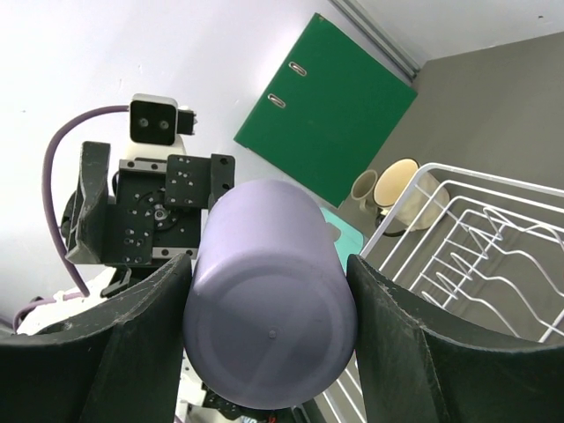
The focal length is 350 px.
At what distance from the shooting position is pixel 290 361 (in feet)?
0.38

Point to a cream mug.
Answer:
(401,185)

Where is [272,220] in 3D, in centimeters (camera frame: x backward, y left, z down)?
(-12.9, 0.3, 0.2)

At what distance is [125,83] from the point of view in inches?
28.14

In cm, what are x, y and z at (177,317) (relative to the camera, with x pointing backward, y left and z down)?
(-11.1, 3.4, 3.3)

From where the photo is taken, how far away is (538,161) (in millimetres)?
449

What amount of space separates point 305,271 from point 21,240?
2.804ft

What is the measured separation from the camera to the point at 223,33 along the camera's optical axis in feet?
2.42

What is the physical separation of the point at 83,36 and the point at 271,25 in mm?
384

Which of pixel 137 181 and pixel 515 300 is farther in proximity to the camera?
pixel 515 300

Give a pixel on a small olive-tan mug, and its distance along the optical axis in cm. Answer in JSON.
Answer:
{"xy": [363, 189], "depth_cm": 67.2}

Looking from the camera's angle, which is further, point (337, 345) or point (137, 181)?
point (137, 181)

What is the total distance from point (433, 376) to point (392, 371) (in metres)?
0.02

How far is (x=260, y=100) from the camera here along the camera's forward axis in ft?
2.38

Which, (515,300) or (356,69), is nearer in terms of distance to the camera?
(515,300)

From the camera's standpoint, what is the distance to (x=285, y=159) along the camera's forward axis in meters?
0.75

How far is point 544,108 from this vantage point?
48.3 cm

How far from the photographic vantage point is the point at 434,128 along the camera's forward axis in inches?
26.07

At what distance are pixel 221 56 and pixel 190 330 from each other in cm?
74.8
